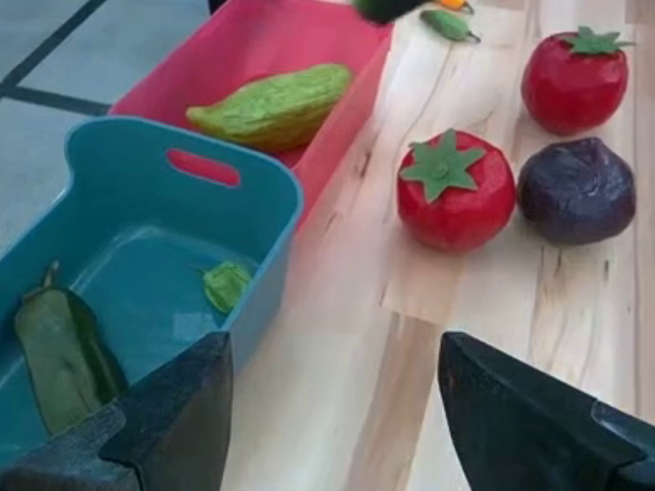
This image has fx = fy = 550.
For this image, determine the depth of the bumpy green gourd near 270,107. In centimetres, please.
Estimated at 36.6 centimetres.
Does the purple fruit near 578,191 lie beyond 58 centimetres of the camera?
Nope.
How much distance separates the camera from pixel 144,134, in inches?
11.7 inches or so.
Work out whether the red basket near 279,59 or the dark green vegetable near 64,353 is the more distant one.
It would be the red basket.
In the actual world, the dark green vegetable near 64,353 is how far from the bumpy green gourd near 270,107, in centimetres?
It's about 20.3 centimetres.
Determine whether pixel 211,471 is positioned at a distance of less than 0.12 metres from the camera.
Yep.
